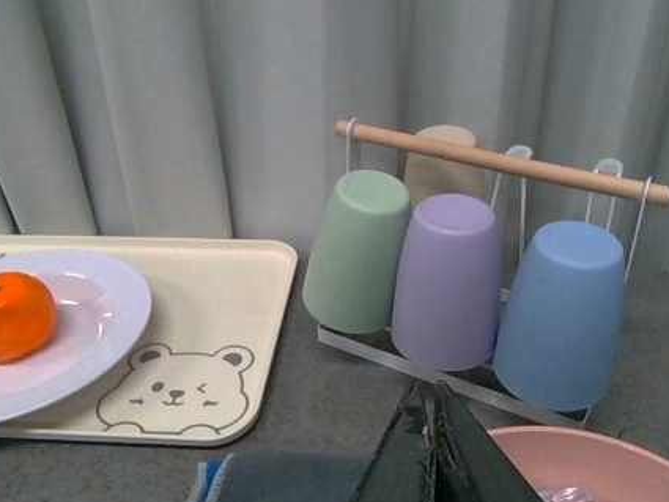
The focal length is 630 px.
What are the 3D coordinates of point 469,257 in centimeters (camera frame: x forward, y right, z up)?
(38.9, 8.5, -0.4)

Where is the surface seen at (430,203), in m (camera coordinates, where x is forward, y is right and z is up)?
(0.410, 0.063, 0.031)

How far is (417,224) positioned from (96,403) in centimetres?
28.7

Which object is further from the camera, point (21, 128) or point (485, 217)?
point (21, 128)

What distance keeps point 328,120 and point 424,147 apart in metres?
0.114

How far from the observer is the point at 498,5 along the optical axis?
51.4 centimetres

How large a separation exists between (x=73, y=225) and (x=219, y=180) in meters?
0.177

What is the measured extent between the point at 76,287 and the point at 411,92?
36.6 centimetres

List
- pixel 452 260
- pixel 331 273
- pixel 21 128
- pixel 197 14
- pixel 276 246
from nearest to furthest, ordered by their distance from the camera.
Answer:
pixel 452 260 < pixel 331 273 < pixel 197 14 < pixel 21 128 < pixel 276 246

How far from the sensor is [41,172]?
0.630 metres

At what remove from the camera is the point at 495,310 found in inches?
16.46

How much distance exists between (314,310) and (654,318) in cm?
32.5

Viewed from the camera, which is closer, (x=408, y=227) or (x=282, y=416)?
(x=408, y=227)

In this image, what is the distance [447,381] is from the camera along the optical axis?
0.487m

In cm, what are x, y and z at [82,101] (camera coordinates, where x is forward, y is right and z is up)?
(60.9, -24.1, 14.3)

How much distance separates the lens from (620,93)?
1.793 feet

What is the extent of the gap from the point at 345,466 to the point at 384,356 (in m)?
0.125

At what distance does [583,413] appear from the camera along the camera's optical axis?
1.442 feet

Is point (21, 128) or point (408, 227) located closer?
point (408, 227)

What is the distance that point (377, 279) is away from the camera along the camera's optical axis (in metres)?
0.440

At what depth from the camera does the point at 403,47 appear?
1.879 feet

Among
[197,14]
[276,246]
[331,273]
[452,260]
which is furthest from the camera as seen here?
[276,246]

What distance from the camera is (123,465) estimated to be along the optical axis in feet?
1.447
